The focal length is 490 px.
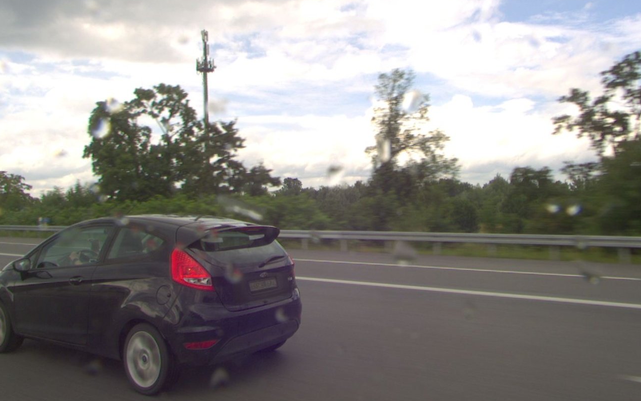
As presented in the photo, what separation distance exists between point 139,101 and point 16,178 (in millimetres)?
28981

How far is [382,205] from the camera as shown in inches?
1075

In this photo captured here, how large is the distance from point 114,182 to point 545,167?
3071 cm

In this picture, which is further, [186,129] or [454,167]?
[186,129]

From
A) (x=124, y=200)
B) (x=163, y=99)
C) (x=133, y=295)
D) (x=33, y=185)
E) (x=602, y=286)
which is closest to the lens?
(x=133, y=295)

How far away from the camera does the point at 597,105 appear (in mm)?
30303

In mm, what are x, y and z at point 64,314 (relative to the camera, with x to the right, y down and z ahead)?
(-2415, 1034, 4713)

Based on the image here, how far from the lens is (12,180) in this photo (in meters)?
58.8

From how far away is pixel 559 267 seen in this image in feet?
43.8

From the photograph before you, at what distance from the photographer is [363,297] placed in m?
8.60

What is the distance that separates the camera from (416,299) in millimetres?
8399

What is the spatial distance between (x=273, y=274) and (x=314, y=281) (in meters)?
0.30

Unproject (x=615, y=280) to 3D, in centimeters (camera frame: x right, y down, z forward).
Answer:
(639, 168, 1044)

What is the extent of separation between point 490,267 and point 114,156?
3210cm

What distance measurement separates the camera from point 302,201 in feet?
103

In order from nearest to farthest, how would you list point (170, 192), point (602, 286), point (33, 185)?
point (602, 286)
point (170, 192)
point (33, 185)

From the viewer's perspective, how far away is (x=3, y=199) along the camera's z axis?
5844 centimetres

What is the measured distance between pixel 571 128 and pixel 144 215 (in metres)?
27.3

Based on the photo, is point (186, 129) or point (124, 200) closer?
point (124, 200)

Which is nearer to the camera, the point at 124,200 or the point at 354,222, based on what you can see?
the point at 354,222

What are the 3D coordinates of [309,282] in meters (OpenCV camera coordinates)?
(-0.07, 0.57, 3.54)

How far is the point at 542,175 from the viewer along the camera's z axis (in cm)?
3244

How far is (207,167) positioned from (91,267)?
3212cm
